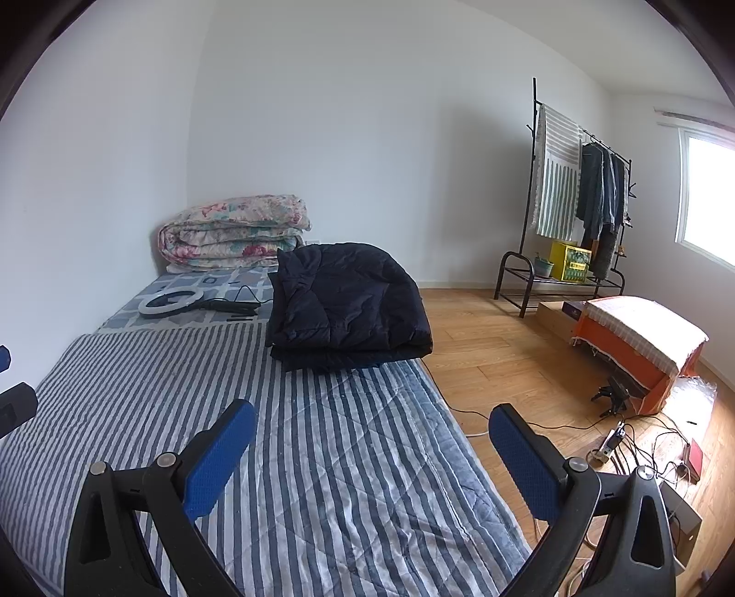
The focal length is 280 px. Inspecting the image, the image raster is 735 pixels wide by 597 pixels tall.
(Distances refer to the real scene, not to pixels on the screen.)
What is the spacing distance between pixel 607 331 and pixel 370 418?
4.412ft

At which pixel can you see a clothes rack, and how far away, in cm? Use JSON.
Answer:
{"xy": [579, 193], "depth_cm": 147.1}

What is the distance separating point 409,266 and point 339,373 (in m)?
1.503

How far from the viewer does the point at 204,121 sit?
121.2 cm

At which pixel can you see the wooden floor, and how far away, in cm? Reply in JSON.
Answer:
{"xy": [483, 354], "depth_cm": 122.5}

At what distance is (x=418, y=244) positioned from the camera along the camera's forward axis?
1.863m

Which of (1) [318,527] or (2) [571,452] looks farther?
(2) [571,452]

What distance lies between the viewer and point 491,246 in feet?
6.404

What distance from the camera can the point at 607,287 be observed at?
192.5cm

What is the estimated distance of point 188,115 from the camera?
3.635 feet

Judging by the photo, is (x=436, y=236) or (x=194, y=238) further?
(x=436, y=236)

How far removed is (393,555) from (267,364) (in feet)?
1.392

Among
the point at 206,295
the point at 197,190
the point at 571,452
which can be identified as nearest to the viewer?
the point at 571,452

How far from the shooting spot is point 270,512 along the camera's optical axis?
0.264 m

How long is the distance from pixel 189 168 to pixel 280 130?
0.612 m

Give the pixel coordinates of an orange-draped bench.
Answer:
[643,340]

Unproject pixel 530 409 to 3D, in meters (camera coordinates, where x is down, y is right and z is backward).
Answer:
(0.324, 0.592, -0.873)

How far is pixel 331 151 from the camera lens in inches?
58.77

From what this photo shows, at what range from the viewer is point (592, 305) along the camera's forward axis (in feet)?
3.734

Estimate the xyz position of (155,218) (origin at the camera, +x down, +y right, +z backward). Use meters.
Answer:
(-0.495, -1.026, -1.027)
